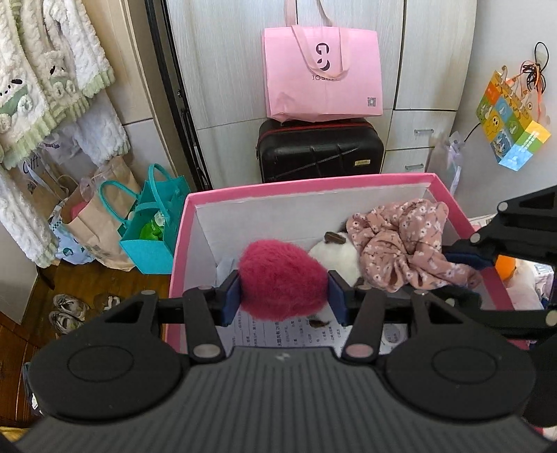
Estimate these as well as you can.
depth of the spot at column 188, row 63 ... 62.6 cm.
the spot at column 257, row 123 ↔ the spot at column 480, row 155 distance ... 87.1 cm.
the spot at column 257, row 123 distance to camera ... 81.5 cm.
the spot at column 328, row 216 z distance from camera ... 21.2 cm.
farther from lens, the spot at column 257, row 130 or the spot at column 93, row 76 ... The spot at column 257, row 130.
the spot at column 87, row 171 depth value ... 88.4 cm.
